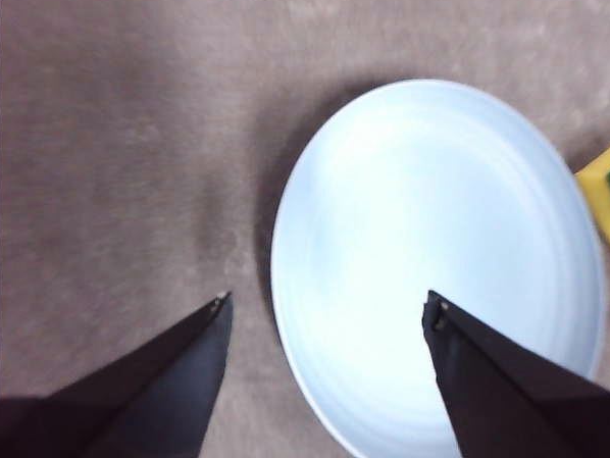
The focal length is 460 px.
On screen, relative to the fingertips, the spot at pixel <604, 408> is lower.
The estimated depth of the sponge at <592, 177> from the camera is 0.297 m.
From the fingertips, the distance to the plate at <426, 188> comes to 0.149 m.
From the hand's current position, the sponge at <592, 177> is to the right.
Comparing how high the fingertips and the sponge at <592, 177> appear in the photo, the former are lower.
